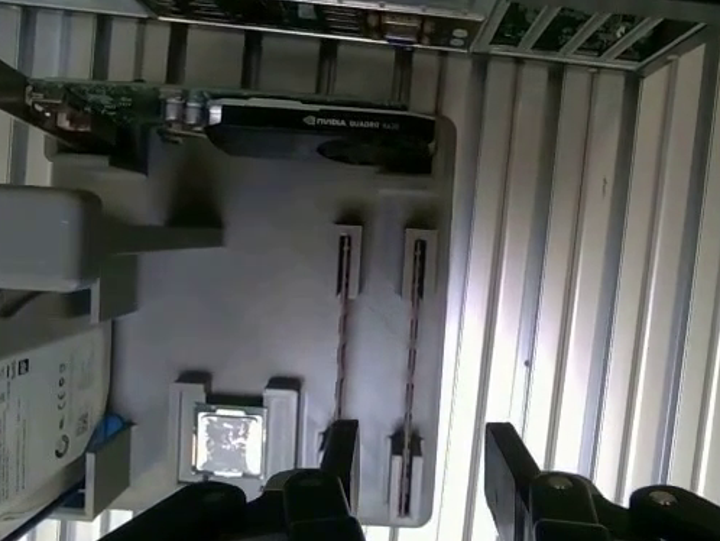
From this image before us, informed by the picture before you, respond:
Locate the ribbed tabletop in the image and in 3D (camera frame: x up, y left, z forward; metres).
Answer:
(616,311), at (-0.022, -0.136, 0.296)

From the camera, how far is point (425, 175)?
0.29 meters

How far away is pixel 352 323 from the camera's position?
0.29m

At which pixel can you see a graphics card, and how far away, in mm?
(310, 130), 218 mm

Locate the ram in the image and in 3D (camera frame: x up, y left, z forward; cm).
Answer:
(411, 342), at (-3.7, -2.7, 29.4)

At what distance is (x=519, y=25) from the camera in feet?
0.79

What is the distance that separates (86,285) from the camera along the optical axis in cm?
16.9

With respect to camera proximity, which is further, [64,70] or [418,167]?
[64,70]

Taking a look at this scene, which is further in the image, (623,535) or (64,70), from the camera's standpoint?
(64,70)

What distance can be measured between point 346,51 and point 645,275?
195mm

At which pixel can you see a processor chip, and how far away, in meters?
(227, 440), 0.291 meters

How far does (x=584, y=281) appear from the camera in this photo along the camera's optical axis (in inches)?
11.62

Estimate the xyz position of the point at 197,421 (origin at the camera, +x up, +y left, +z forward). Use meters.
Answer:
(-0.076, 0.082, 0.292)

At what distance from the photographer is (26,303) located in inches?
9.16

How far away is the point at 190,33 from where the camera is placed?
29.3 centimetres

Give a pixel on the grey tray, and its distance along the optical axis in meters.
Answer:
[284, 327], 0.297 meters

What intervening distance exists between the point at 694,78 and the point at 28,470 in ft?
1.18

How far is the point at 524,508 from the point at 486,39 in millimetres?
215

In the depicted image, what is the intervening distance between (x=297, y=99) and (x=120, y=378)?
17.9 cm

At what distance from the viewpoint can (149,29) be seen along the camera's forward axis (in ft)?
0.96

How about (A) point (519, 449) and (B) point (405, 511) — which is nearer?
(A) point (519, 449)

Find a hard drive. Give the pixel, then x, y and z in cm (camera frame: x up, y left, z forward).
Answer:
(2, 428), at (-6.0, 13.6, 22.2)

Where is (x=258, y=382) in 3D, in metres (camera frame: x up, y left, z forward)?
(-0.058, 0.053, 0.300)
